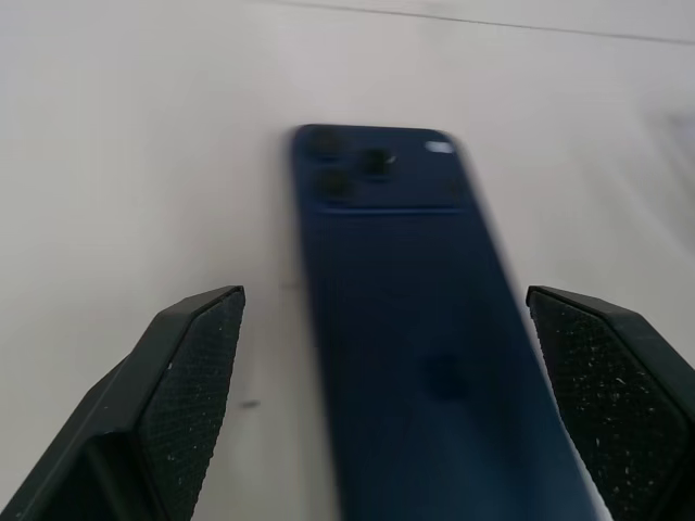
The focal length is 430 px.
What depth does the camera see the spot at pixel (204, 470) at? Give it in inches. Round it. 3 inches
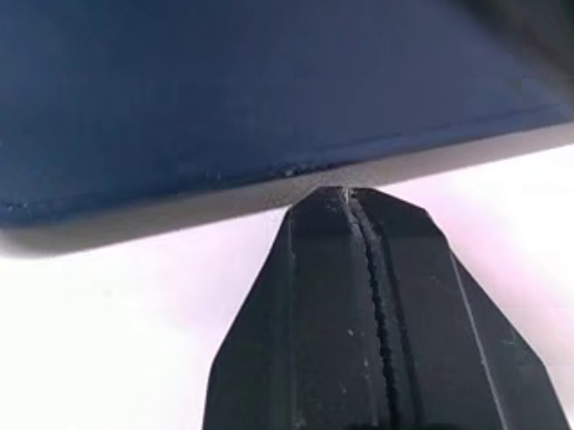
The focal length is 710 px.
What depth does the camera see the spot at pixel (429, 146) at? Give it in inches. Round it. 5 inches
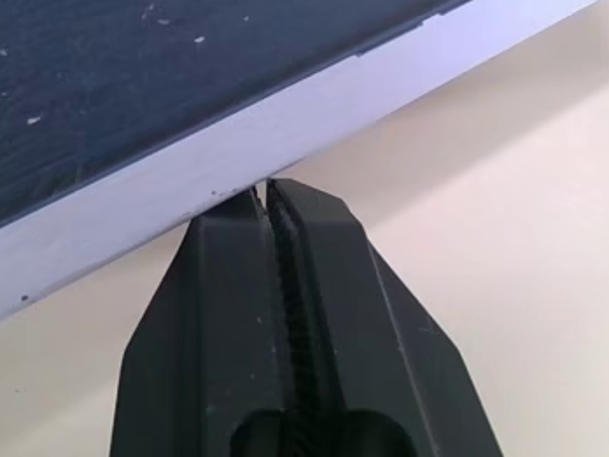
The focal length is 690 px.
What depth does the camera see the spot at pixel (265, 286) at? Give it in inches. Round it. 3 inches
